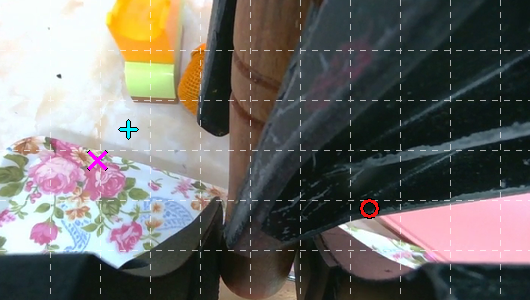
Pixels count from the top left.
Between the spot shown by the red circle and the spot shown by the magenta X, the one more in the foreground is the spot shown by the red circle.
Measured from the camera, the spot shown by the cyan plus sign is 22.7 centimetres away.
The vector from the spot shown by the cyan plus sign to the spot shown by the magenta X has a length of 3.1 centimetres.
